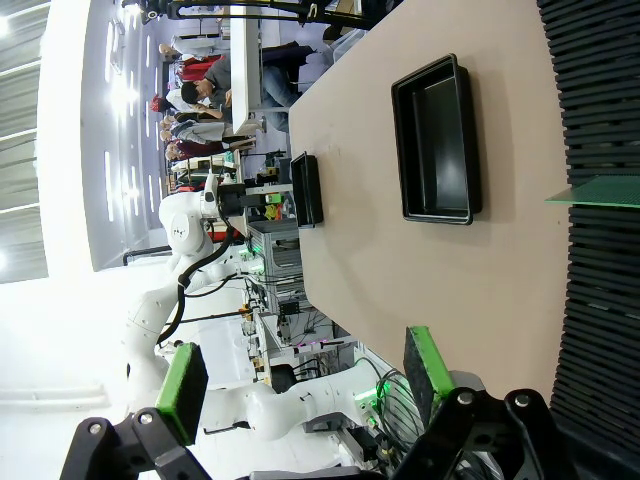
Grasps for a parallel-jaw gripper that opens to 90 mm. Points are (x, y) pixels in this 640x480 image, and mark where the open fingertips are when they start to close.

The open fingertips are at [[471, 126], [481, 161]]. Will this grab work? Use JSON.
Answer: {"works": false, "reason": "too_narrow"}

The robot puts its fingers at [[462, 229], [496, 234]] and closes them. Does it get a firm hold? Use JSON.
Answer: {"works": false, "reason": "finger_hits_object"}

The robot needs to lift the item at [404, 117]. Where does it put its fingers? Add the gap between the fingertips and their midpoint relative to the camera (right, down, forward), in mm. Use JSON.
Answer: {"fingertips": [[459, 141], [493, 137]], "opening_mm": 56, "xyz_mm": [170, -118, 362]}

